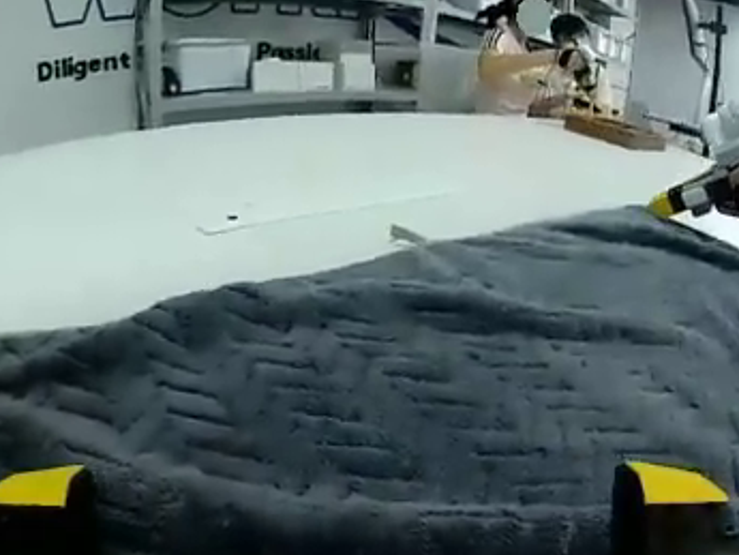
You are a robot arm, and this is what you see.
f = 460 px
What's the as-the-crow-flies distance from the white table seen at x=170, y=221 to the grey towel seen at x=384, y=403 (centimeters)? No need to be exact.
About 27 cm.

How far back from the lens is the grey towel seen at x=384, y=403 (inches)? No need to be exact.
About 7 in.

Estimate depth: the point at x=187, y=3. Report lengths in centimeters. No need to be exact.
About 206 cm.

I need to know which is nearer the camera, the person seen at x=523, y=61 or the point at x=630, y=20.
The person seen at x=523, y=61.

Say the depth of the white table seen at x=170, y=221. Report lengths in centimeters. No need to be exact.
About 37 cm.

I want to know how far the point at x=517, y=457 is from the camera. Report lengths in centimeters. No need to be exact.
About 16 cm.

